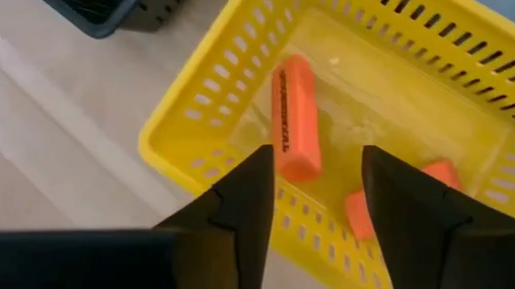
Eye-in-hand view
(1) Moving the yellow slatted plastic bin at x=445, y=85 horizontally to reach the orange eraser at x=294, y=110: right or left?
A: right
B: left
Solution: B: left
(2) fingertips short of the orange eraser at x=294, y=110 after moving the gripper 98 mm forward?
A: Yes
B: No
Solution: B: No
